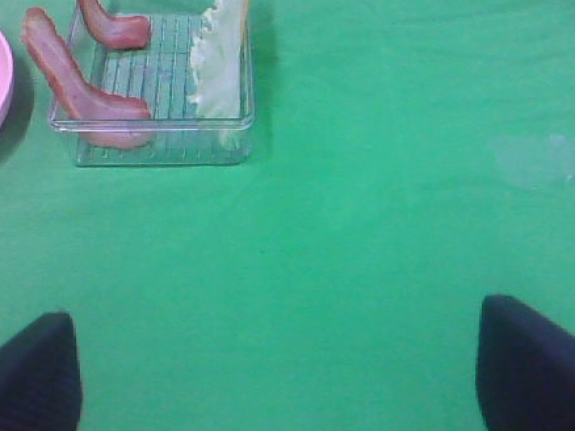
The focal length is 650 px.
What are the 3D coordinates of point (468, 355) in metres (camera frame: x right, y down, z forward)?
(0.103, 0.080, 0.387)

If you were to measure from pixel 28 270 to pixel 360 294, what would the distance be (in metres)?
0.204

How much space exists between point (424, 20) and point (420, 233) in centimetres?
22.9

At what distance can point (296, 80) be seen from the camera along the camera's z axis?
51.6 cm

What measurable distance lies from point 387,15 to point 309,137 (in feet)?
0.546

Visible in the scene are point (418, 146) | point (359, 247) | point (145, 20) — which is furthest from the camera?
point (145, 20)

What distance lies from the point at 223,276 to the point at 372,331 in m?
0.095

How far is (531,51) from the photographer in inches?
21.79

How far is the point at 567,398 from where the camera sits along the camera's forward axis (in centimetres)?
9.3

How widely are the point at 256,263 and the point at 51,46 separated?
196 millimetres

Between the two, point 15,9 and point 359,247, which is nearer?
point 359,247

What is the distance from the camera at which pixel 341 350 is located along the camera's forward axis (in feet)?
1.259

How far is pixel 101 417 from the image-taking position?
0.353 m

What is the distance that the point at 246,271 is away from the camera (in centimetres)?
41.0

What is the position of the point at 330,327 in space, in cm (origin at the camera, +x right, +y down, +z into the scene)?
(2.5, 6.6, 39.2)

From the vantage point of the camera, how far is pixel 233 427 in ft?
1.162

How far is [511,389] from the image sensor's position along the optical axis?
11.0cm

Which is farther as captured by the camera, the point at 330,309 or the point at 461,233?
the point at 461,233

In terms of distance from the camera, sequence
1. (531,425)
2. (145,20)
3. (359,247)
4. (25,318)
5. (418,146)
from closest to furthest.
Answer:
(531,425), (25,318), (359,247), (418,146), (145,20)

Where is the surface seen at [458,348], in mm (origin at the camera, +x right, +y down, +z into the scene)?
(99, 77, 389)

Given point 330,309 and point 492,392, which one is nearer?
point 492,392

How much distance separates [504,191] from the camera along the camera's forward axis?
46.2 cm

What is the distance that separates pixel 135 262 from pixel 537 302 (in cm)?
24.8
